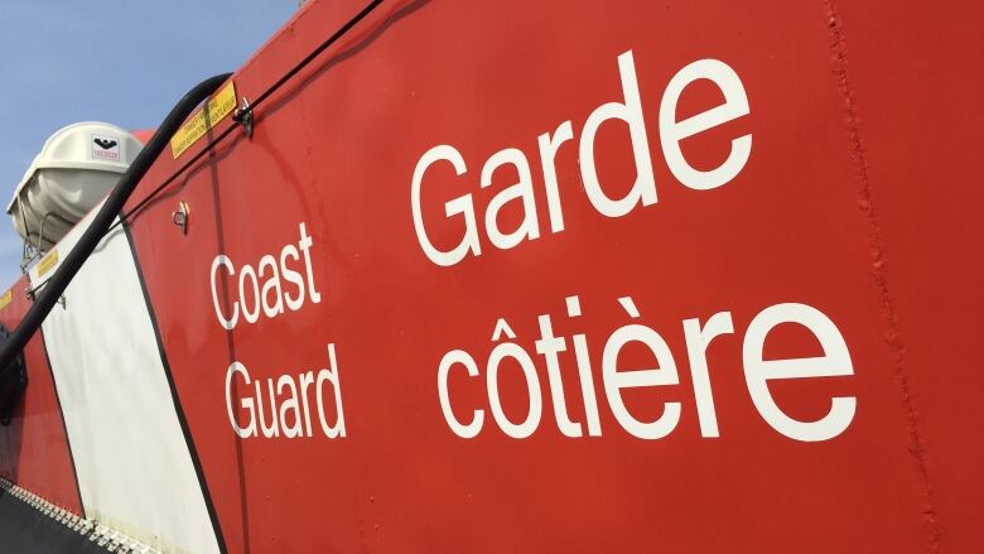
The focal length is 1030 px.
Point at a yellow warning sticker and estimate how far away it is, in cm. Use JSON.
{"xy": [205, 120], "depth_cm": 325.3}
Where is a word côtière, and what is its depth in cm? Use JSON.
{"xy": [652, 379], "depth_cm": 198.5}
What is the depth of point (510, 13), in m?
2.186
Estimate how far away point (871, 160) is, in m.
1.750
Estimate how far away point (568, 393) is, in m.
2.101
